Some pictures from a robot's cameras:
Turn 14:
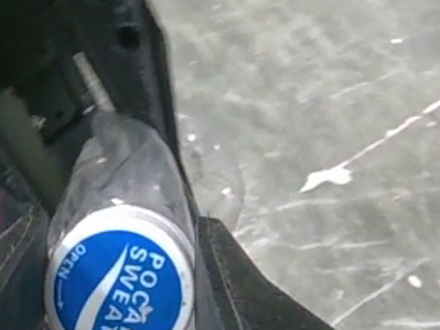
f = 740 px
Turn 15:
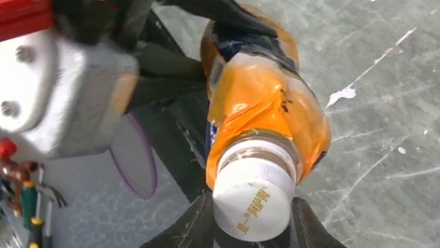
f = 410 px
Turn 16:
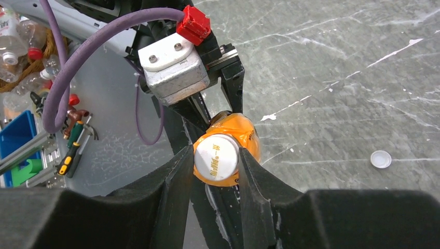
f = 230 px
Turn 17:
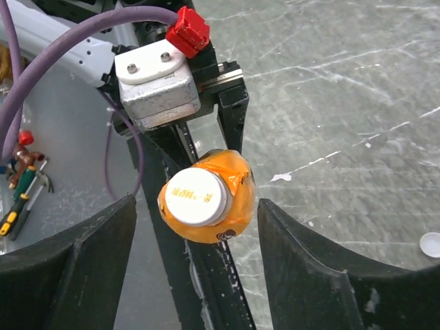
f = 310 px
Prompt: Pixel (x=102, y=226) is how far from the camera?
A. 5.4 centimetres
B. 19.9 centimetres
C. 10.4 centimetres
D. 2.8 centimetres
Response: C. 10.4 centimetres

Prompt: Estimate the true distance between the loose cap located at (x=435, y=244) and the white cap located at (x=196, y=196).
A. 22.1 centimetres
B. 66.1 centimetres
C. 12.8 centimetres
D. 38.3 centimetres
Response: D. 38.3 centimetres

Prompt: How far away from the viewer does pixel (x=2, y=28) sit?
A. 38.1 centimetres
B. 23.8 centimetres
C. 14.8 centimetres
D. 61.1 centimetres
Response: A. 38.1 centimetres

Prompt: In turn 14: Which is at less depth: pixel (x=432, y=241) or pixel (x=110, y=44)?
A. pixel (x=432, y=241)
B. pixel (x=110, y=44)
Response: B. pixel (x=110, y=44)

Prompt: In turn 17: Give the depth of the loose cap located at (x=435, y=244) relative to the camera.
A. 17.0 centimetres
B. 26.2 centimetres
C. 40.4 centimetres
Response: C. 40.4 centimetres

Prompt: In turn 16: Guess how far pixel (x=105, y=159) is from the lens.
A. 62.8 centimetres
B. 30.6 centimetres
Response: A. 62.8 centimetres

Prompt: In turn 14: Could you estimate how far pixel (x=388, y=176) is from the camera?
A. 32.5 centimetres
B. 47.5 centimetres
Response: B. 47.5 centimetres

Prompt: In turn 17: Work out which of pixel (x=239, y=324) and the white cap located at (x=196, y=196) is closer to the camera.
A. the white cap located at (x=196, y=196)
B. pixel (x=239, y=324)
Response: A. the white cap located at (x=196, y=196)

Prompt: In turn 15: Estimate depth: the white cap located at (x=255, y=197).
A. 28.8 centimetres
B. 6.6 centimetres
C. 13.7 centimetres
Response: C. 13.7 centimetres

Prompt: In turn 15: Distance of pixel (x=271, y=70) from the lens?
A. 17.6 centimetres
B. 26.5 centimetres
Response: A. 17.6 centimetres

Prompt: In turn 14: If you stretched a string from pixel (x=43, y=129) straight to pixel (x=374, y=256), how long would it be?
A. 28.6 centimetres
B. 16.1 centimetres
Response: A. 28.6 centimetres

